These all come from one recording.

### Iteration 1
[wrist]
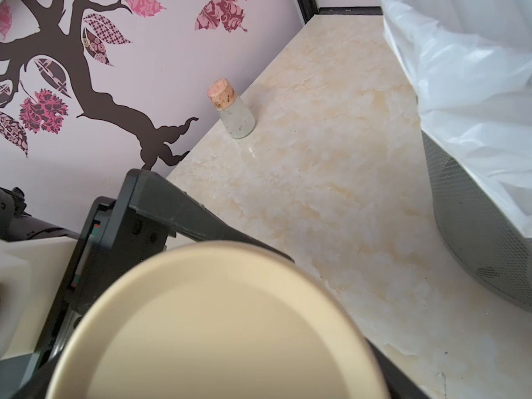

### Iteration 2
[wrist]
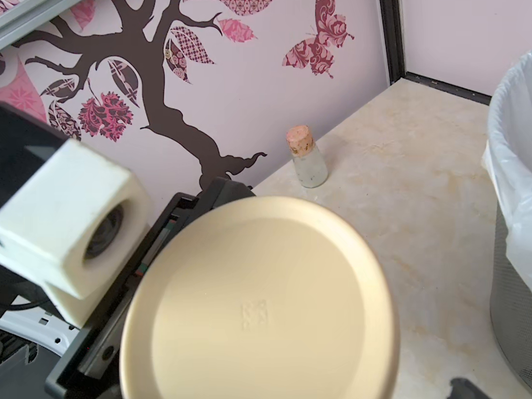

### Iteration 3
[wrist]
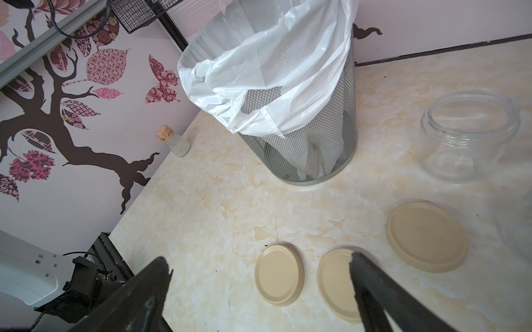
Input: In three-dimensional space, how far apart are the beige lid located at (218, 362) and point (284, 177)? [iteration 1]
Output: Estimated: 18.2 in.
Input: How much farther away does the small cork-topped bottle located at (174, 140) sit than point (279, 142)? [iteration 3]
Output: It's 14.9 in deeper.
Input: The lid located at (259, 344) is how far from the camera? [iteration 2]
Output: Its depth is about 3.5 in.
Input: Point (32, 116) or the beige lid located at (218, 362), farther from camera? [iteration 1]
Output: Looks like point (32, 116).
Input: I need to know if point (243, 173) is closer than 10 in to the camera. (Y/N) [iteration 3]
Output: N
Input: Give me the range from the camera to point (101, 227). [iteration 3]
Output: 26.6 in.
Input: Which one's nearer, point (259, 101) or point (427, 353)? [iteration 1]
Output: Going with point (427, 353).
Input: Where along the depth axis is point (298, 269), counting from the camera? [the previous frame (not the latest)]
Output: It's roughly 3.9 in from the lens.
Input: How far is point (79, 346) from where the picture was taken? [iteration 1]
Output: 2.6 in.
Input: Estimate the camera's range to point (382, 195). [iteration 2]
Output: Approximately 23.1 in.
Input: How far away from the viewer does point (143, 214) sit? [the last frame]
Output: Depth: 24.2 in.
